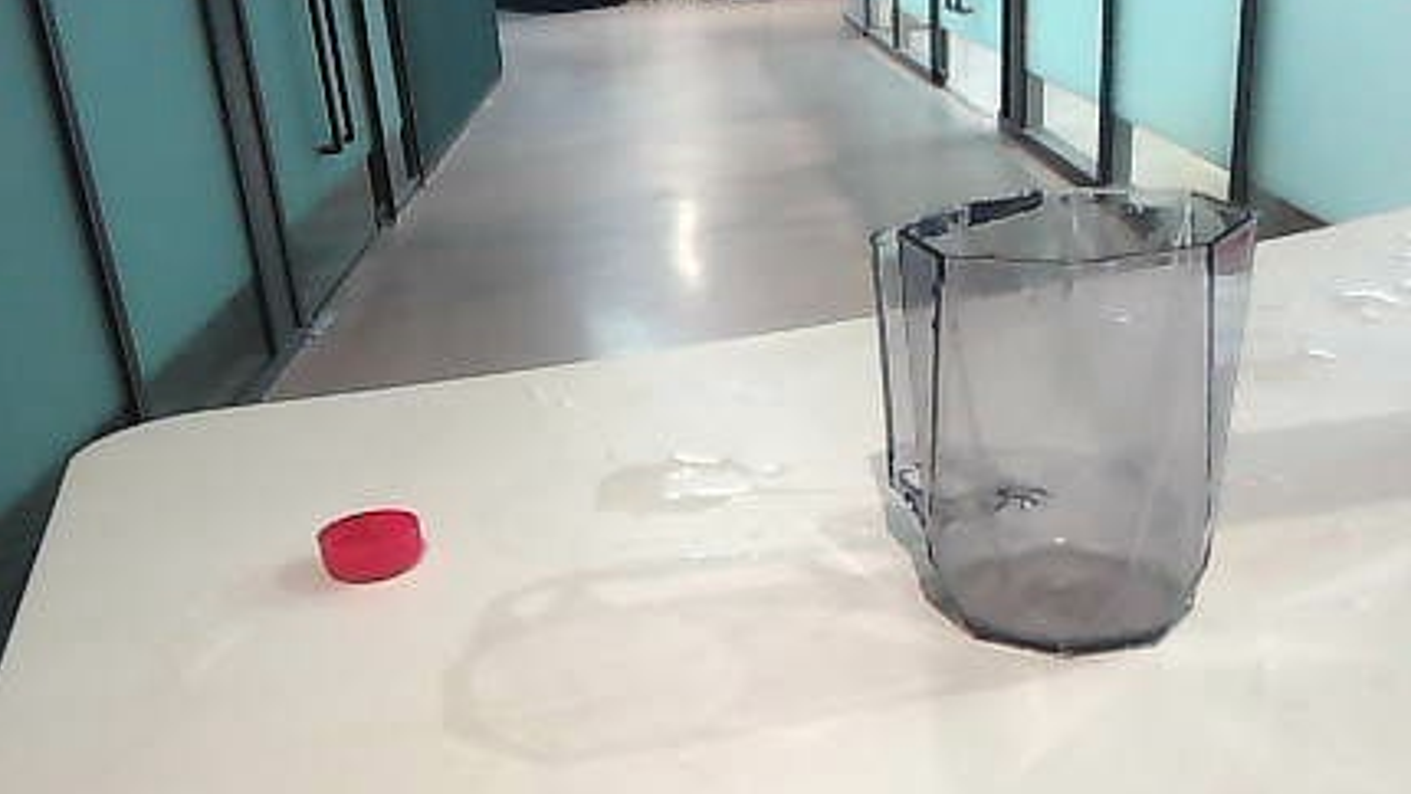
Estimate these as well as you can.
Would you mind estimating how wide the mug is, in cm? Tell me briefly. Roughly 8.5 cm.
Find the distance between the mug and the camera. (in cm) Tell me briefly. 35.0 cm.
